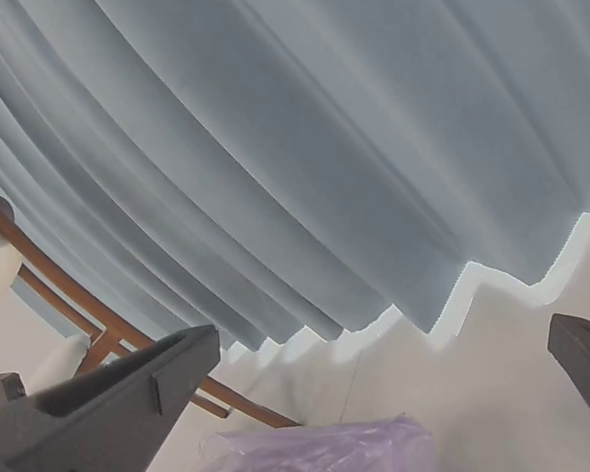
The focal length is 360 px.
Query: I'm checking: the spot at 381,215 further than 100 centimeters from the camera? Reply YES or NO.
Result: NO
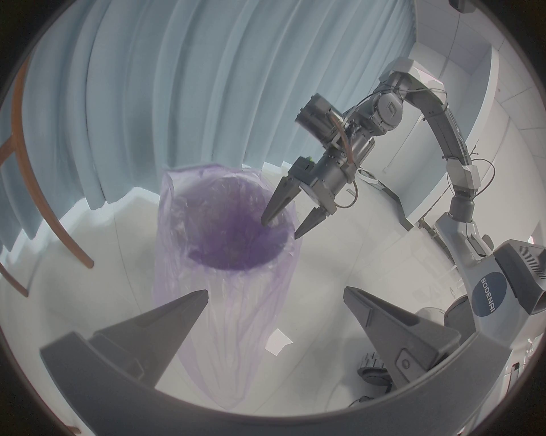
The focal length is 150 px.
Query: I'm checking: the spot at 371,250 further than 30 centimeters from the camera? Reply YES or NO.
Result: YES
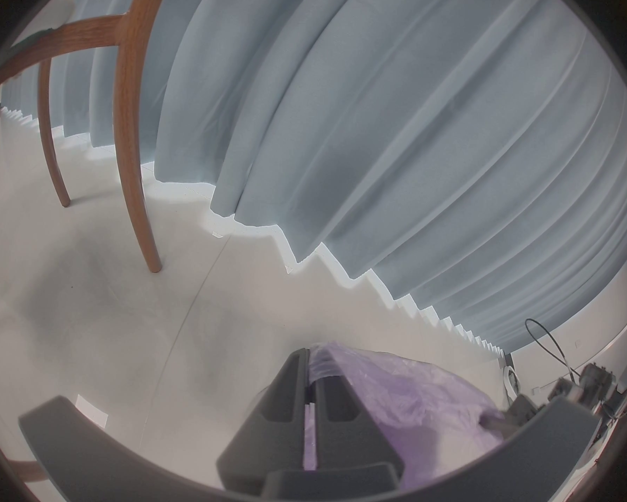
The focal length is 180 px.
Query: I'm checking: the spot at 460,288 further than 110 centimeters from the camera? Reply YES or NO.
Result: NO
